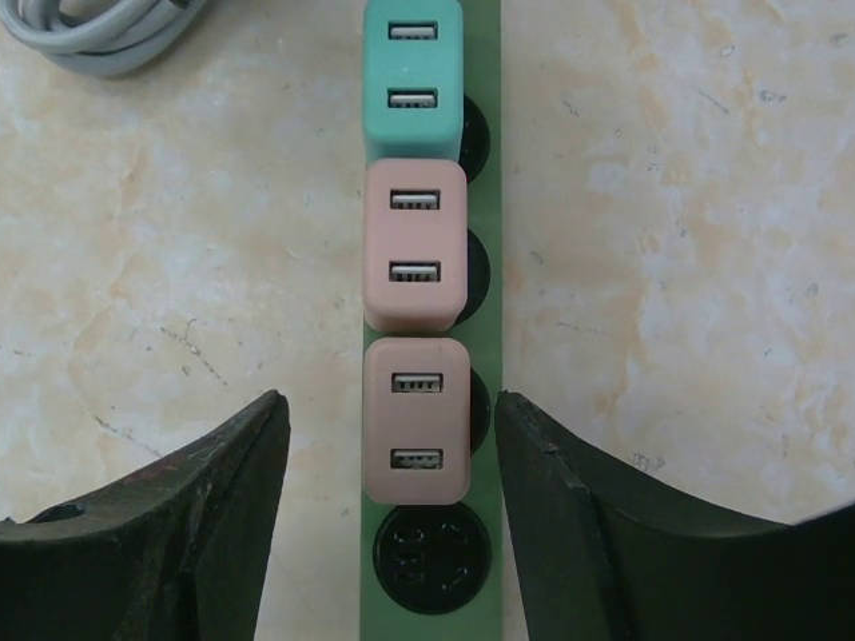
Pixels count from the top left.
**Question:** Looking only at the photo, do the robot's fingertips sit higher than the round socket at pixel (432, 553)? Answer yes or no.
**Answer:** yes

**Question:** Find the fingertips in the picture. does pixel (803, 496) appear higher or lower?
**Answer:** lower

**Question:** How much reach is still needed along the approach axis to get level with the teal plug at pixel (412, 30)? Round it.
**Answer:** 0.07m

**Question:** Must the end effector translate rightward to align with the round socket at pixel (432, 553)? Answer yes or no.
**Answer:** yes

